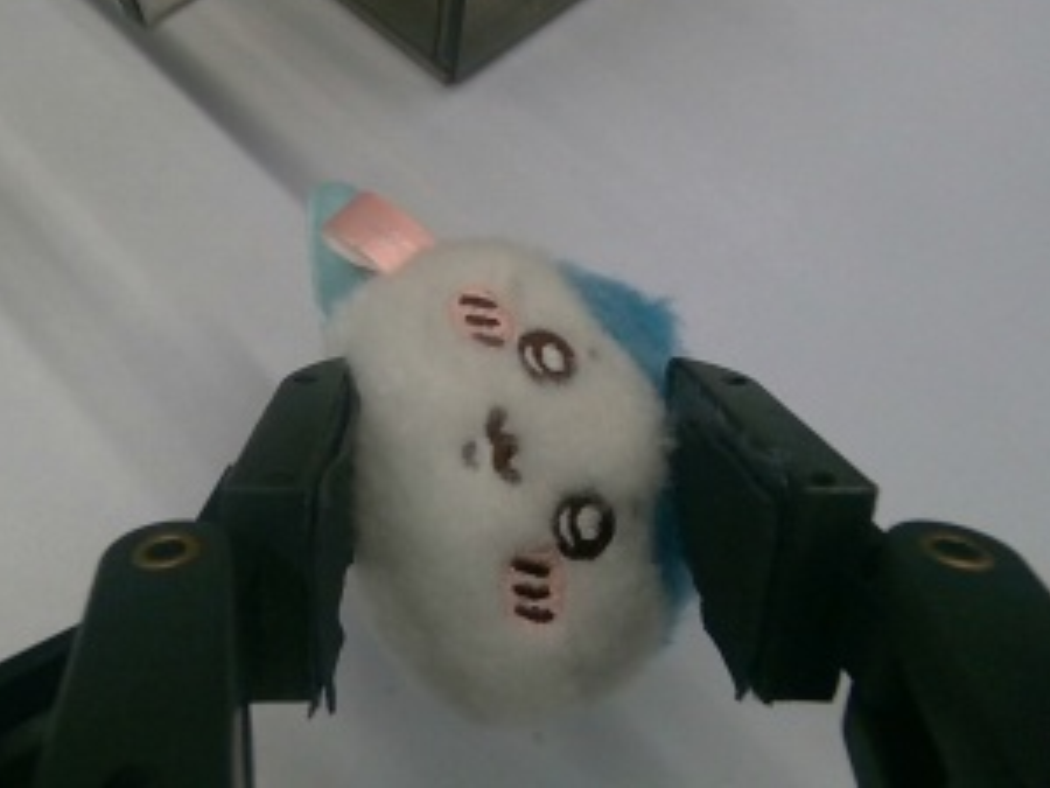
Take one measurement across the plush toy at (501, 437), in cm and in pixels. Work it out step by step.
Real size ≈ 5.6 cm
Edge pixels: (491, 238), (516, 720)
Size in the image = √((516 - 491)² + (720 - 238)²) = 483 px
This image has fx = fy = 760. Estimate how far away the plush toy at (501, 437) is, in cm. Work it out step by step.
Depth = focal length × real size / size in the image = 760 × 5.6 / 483 = 8.8 cm
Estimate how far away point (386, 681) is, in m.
0.147
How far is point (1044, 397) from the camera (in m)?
0.186
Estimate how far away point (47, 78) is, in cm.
20.5
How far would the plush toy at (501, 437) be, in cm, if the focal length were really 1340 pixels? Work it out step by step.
Depth = focal length × real size / size in the image = 1340 × 5.6 / 483 = 15.5 cm
